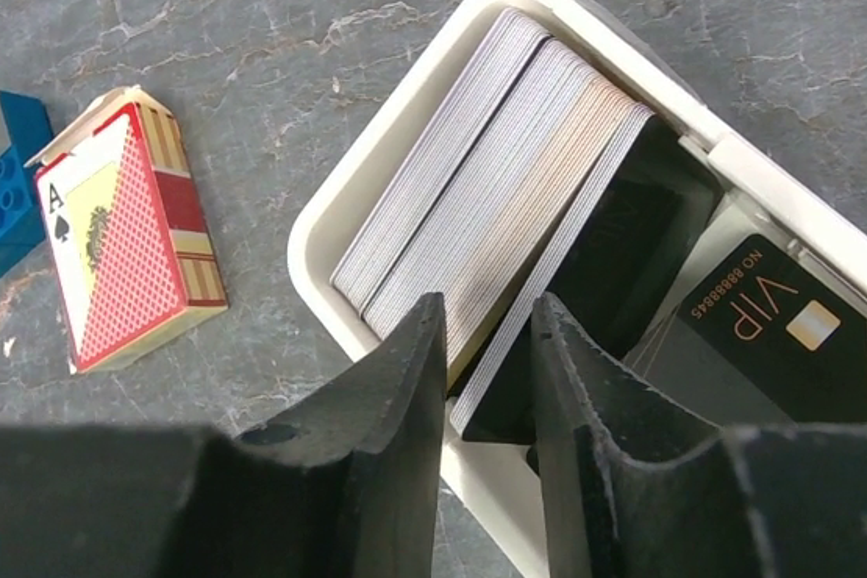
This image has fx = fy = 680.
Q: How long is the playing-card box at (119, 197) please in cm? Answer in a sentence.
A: Measured along its longest side, the playing-card box at (119, 197) is about 10.3cm.
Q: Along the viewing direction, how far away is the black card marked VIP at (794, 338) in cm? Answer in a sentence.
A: The black card marked VIP at (794, 338) is at a depth of 16.6cm.
